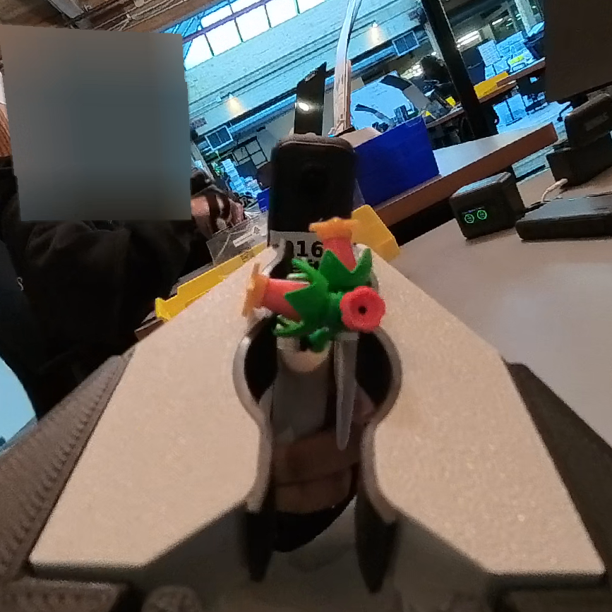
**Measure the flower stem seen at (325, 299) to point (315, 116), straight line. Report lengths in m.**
around 2.517 metres

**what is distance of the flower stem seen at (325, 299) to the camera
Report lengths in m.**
around 0.111 metres

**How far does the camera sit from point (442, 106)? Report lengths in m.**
around 4.670 metres

